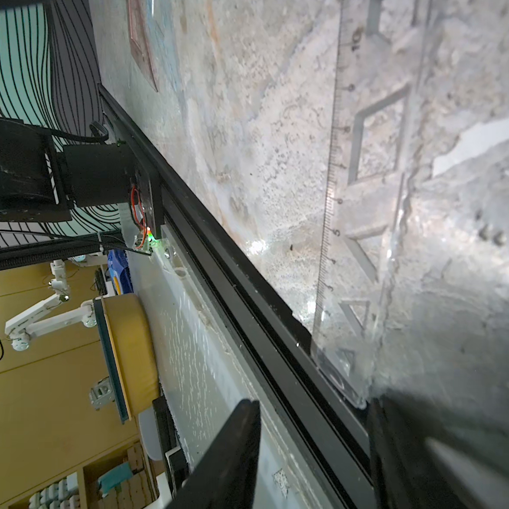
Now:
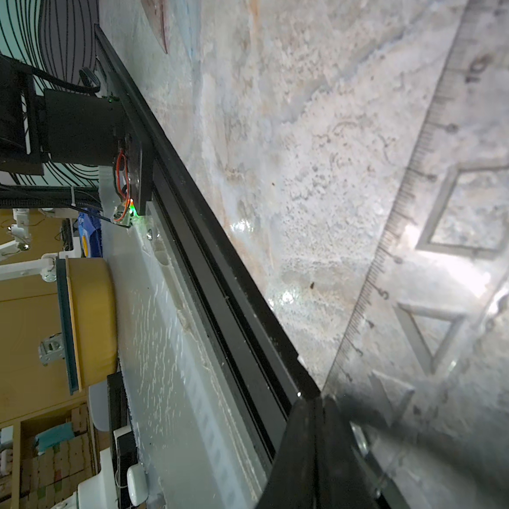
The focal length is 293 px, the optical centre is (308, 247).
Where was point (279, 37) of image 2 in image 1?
[235, 53]
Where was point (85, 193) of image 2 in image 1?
[110, 236]
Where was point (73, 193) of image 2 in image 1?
[100, 238]
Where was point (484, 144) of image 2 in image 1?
[373, 92]
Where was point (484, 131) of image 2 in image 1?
[371, 82]
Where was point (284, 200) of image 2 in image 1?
[261, 185]
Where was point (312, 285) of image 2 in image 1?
[291, 247]
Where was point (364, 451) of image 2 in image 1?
[348, 372]
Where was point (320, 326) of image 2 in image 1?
[303, 280]
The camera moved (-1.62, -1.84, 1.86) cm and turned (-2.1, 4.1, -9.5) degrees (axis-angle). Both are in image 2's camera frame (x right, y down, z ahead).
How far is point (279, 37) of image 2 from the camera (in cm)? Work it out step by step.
In image 1: (235, 53)
Lens distortion: small, but non-square pixels can throw off triangulation
Depth by eye ~ 9.7 cm
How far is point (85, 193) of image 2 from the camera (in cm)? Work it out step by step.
In image 1: (110, 236)
Lens distortion: small
Without the rotation = (110, 236) rotated by (2.1, -4.1, 9.5) degrees = (83, 188)
Parallax in y = 188 - 193 = -5 px, too small to triangulate
Depth by eye ~ 54.6 cm
